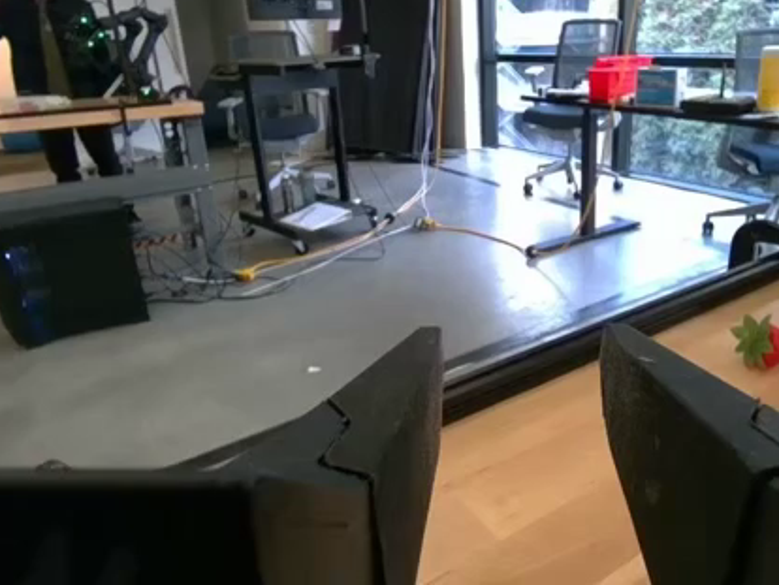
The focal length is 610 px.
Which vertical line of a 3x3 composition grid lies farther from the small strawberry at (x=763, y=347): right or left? left
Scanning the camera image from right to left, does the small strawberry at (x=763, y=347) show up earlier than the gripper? yes
